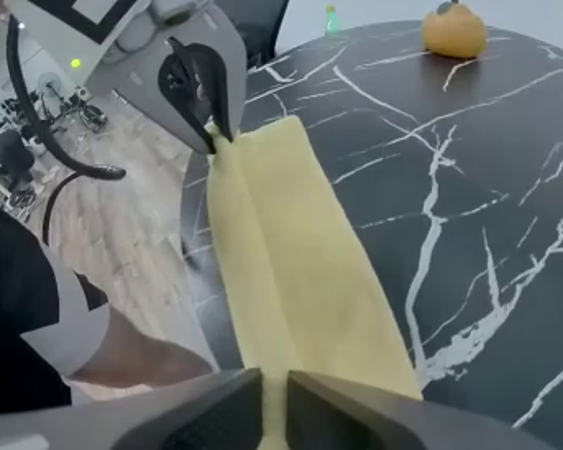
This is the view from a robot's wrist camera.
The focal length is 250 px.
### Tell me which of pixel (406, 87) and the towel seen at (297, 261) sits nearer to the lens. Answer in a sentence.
Looking at pixel (406, 87) and the towel seen at (297, 261), what sits nearer the lens is the towel seen at (297, 261).

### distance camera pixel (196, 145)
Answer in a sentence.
Pixel (196, 145) sits 204 mm from the camera.

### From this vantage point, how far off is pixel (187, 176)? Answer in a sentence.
In camera coordinates, pixel (187, 176) has a depth of 247 mm.

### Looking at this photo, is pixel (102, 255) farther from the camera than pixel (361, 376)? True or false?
true

